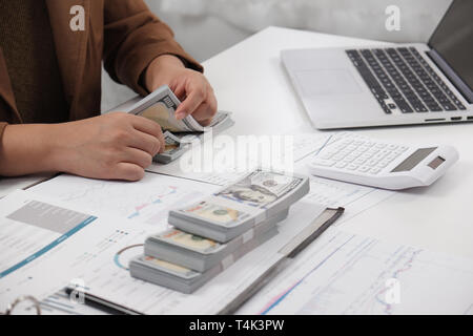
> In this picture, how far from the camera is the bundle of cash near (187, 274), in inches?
28.2 inches
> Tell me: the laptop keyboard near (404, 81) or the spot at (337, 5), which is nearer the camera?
The laptop keyboard near (404, 81)
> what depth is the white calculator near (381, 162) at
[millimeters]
891 millimeters
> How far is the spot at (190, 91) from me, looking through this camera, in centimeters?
100.3 centimeters
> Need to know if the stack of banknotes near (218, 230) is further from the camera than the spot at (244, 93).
No
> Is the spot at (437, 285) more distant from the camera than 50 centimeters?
Yes
